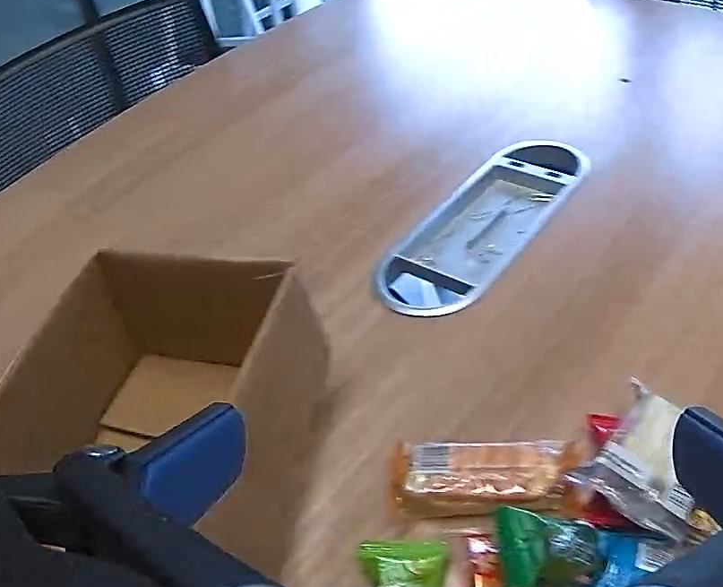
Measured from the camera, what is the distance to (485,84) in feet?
2.417

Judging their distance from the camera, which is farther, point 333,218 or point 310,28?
point 310,28

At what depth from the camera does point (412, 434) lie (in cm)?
40.6

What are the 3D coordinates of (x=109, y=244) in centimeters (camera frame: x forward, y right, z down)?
(63.5, -25.2, -4.6)

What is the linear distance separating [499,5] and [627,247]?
0.594 m

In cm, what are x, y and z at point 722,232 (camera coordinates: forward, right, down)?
(47.9, 28.8, -4.7)

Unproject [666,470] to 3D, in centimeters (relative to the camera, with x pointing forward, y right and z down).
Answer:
(31.2, 15.5, 9.4)

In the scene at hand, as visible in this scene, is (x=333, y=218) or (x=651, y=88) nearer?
(x=333, y=218)

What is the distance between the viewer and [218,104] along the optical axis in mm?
833

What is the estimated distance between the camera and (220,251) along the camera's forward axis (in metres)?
0.588

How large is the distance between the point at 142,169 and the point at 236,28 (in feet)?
5.093

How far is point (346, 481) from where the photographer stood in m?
0.389

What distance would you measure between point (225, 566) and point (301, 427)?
12.63 inches

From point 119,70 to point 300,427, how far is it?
0.810m

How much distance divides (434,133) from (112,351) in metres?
0.393

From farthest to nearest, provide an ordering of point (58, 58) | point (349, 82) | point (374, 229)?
point (58, 58) → point (349, 82) → point (374, 229)

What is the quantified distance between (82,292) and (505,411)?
28.5cm

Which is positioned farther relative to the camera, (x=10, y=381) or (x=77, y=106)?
(x=77, y=106)

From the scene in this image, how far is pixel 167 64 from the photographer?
0.997m

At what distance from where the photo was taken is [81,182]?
753mm

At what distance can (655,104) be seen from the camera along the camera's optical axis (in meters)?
0.641

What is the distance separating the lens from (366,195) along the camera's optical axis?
61.0 centimetres

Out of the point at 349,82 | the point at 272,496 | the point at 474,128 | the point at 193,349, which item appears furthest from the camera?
the point at 349,82
